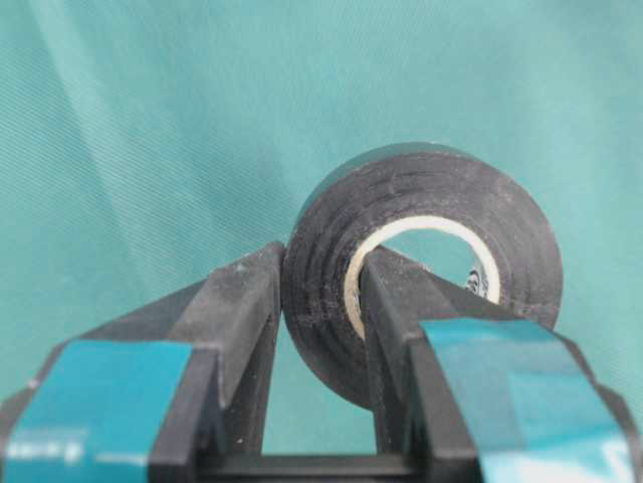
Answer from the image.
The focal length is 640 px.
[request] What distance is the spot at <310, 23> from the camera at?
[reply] About 9.1 inches
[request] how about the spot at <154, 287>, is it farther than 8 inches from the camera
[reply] No
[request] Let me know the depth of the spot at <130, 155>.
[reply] About 9.5 inches
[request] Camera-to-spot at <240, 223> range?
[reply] About 9.7 inches
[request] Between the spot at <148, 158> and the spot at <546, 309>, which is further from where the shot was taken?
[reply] The spot at <148, 158>
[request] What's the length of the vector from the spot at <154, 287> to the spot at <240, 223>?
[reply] About 4.4 inches
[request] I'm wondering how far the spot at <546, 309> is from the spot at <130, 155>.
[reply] About 6.9 inches
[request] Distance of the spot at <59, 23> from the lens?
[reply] About 9.1 inches
